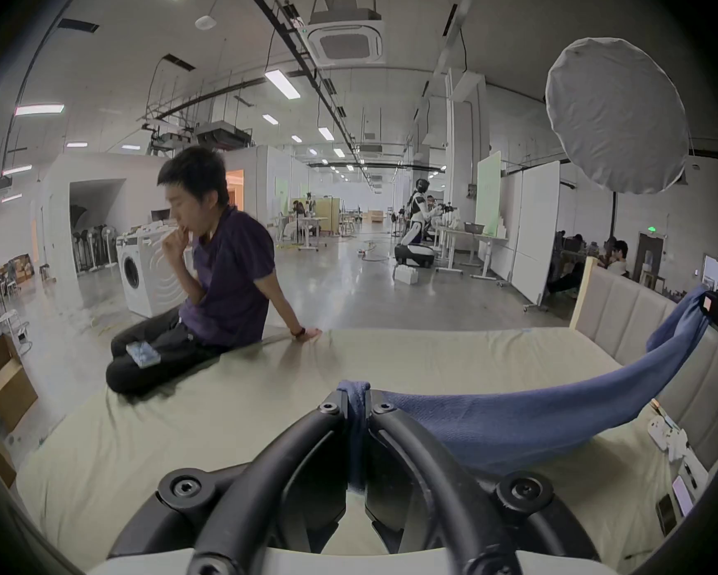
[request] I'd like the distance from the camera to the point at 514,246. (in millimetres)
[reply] 3076 millimetres
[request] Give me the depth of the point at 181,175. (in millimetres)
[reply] 484 millimetres
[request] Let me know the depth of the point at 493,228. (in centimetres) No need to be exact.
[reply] 346 centimetres
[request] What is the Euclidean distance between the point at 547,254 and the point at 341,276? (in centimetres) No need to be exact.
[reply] 268 centimetres
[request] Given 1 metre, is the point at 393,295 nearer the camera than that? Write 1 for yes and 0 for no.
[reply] 0
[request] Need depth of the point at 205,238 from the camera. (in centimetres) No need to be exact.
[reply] 66 centimetres
